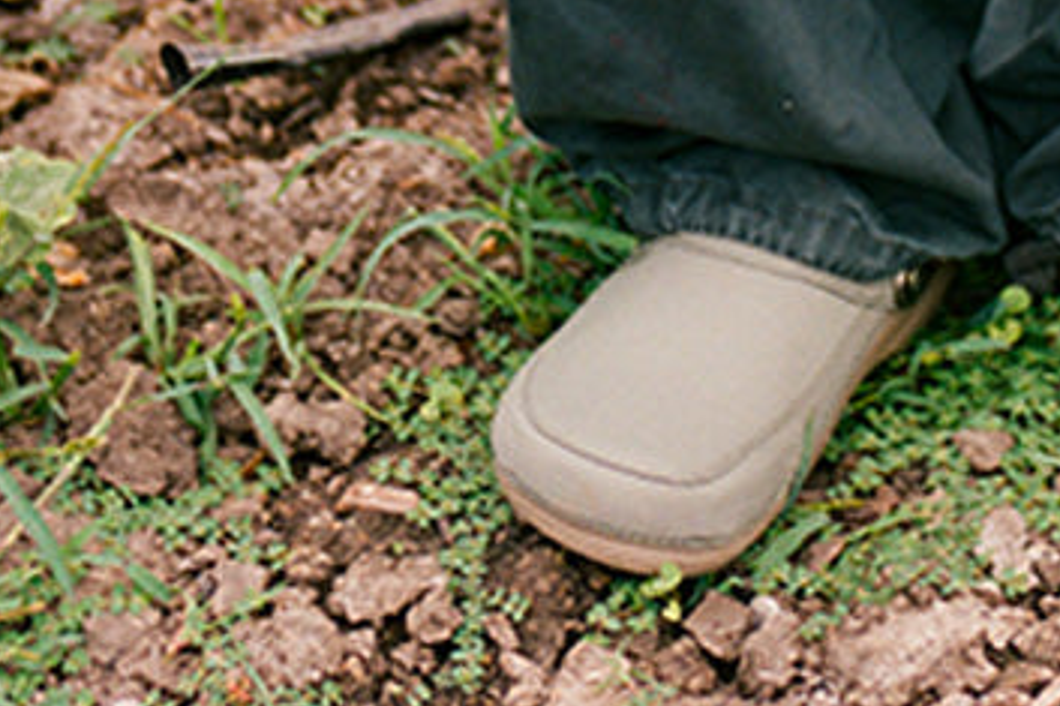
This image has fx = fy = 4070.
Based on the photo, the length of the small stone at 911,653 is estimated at 5 cm.
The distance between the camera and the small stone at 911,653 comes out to 128 cm.
